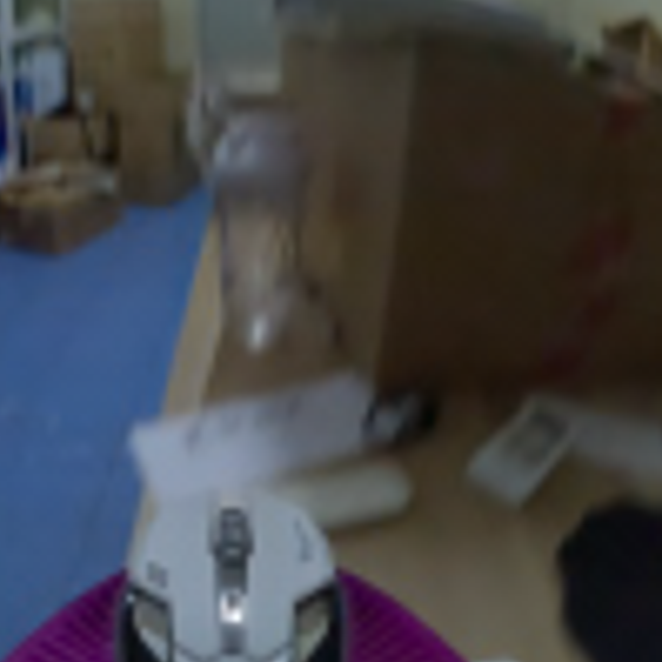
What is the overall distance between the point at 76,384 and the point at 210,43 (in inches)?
100.69

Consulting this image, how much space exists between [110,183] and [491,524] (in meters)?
2.70

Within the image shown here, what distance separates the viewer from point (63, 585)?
3.529ft

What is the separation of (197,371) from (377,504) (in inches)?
9.10

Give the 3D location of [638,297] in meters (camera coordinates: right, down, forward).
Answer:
(0.321, -0.037, 0.542)

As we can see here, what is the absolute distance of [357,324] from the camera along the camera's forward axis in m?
0.56

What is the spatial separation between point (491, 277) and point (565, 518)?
0.683ft

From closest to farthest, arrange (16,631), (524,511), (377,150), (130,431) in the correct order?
1. (524,511)
2. (377,150)
3. (16,631)
4. (130,431)

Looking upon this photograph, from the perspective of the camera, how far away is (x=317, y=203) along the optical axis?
0.67m

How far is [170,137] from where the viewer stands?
9.844ft

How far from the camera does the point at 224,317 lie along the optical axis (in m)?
0.64

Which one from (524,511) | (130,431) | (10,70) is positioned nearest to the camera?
(524,511)

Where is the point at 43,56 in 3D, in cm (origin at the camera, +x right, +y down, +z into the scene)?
(-155.3, -160.1, 277.3)

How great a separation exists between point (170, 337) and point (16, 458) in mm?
734

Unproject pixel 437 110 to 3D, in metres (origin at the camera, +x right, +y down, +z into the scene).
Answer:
(0.084, -0.162, 0.407)

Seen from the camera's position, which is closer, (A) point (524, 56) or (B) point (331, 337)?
(A) point (524, 56)

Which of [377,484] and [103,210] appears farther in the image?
[103,210]

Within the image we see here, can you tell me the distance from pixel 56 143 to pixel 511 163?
2.98 meters

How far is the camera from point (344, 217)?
578 millimetres

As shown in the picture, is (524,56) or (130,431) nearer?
(524,56)

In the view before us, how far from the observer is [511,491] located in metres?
0.43

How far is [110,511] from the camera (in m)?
1.28

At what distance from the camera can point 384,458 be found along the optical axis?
18.46 inches
